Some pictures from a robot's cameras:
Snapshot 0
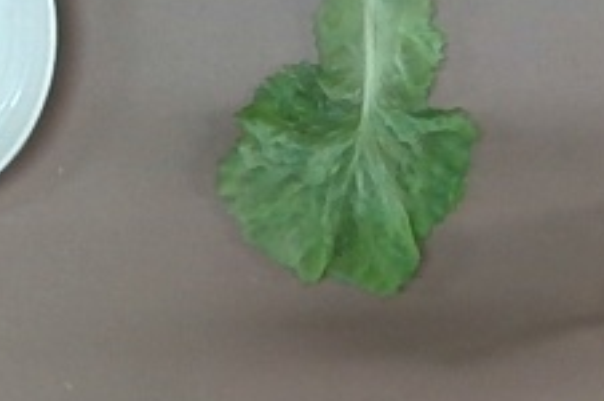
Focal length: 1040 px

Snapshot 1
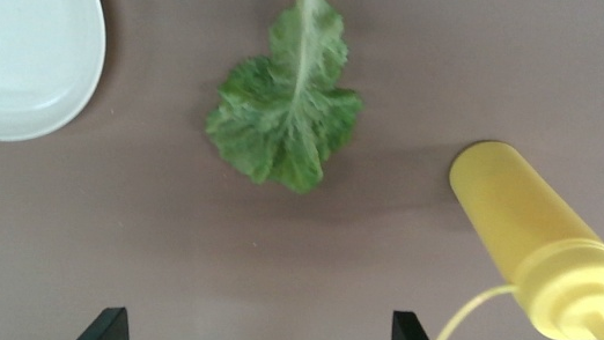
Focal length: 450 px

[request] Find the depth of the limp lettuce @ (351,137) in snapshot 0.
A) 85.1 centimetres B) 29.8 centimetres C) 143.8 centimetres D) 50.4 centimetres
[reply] D)
